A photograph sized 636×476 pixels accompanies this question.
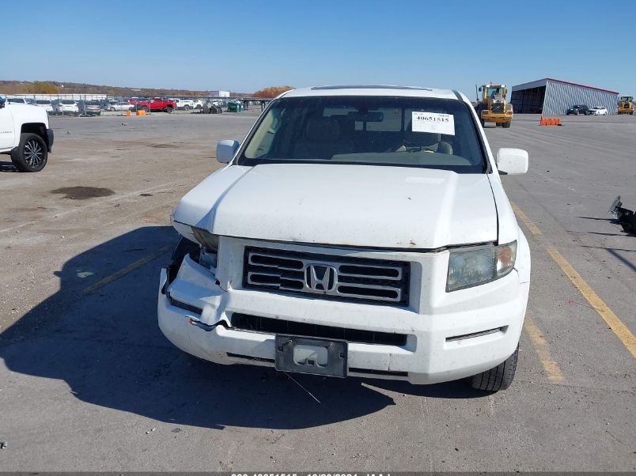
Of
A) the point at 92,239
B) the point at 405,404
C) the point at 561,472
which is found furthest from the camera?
the point at 92,239

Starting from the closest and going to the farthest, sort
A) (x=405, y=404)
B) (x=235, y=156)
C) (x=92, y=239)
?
(x=405, y=404) < (x=235, y=156) < (x=92, y=239)

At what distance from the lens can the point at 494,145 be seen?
22.4m

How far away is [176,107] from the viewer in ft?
202

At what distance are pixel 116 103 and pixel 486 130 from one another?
3440 cm

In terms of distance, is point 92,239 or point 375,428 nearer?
point 375,428

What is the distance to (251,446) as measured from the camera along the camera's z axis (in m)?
3.08

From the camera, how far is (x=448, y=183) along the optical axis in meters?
3.57

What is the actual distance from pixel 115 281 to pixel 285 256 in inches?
124

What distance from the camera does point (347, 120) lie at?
4.60m

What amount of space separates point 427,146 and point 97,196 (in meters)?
7.35

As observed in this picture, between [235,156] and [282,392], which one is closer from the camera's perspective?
[282,392]

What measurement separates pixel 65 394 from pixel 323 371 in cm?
175

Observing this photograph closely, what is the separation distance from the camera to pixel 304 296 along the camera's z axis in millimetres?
2967

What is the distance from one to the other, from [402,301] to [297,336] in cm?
56

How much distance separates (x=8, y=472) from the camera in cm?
284

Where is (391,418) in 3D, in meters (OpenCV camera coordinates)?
(0.43, 1.06, 3.36)

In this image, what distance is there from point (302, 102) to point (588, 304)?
3.13 metres

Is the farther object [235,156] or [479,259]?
[235,156]

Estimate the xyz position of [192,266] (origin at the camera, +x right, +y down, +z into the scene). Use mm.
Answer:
(-712, 164, 3265)

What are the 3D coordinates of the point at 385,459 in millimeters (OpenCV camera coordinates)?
(352, 1150, 2988)

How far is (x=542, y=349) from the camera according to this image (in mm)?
4240

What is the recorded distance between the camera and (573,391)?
144 inches
